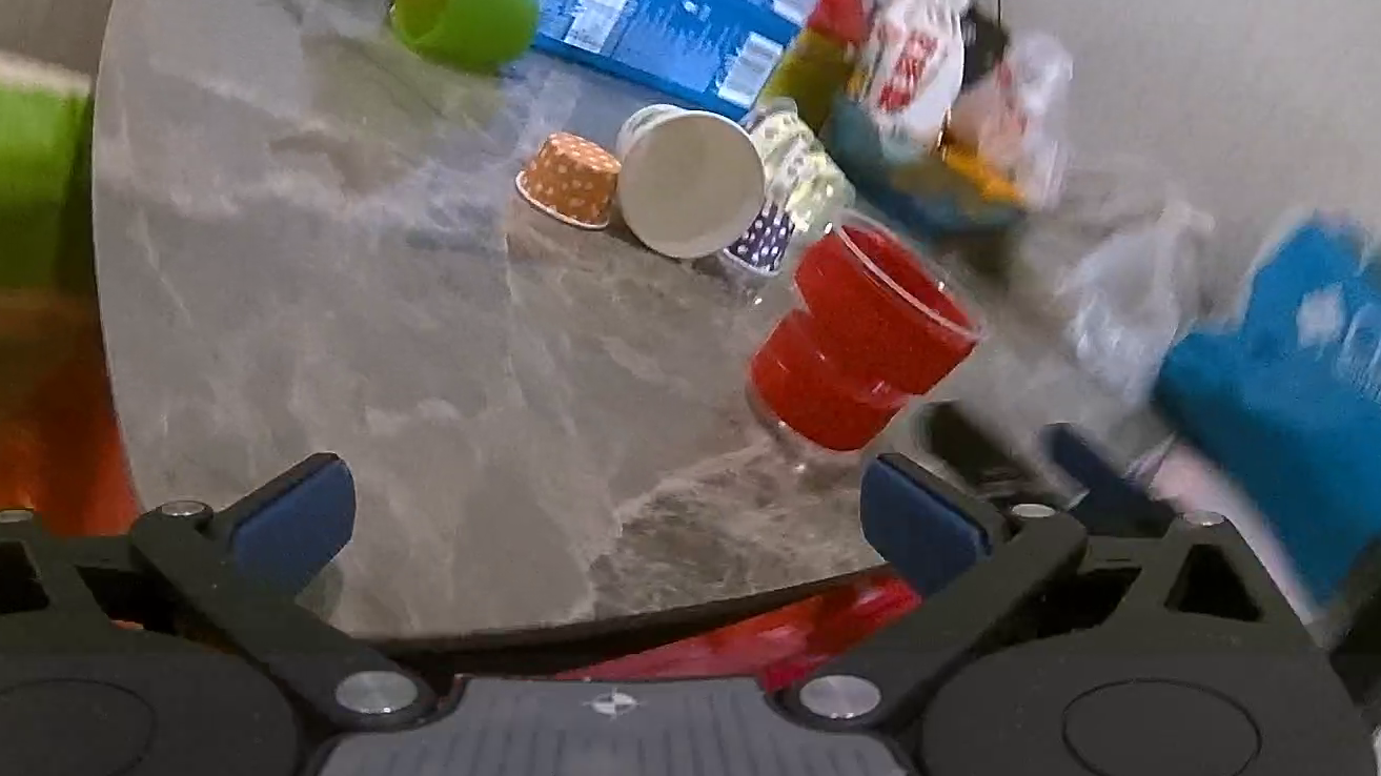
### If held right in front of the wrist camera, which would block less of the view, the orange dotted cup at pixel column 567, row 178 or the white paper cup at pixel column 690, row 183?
the orange dotted cup

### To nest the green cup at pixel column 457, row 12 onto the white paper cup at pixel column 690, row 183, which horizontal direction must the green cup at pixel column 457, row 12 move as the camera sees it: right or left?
right

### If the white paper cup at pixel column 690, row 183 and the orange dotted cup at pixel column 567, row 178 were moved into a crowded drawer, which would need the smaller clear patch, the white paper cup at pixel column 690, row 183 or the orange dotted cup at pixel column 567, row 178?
the orange dotted cup

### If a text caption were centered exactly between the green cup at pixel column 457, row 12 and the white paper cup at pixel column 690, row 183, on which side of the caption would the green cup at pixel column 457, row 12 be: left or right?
left

